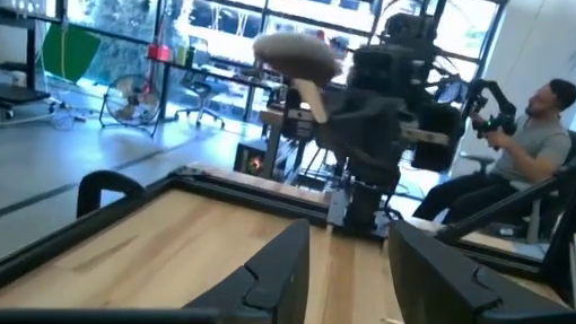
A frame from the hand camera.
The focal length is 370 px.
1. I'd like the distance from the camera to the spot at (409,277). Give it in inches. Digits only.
3.4
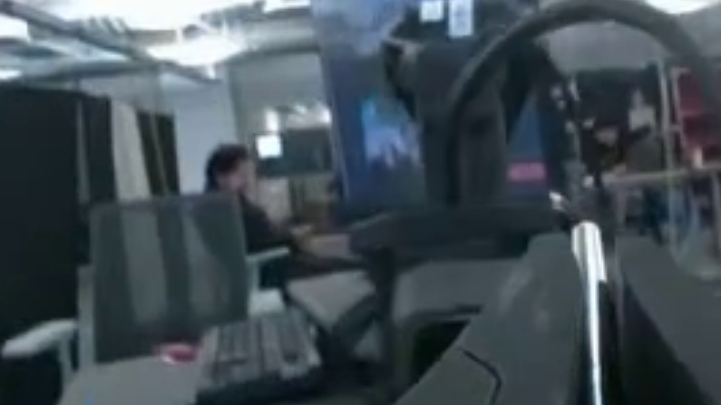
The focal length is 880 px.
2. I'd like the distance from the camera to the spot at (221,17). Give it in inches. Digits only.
187.6
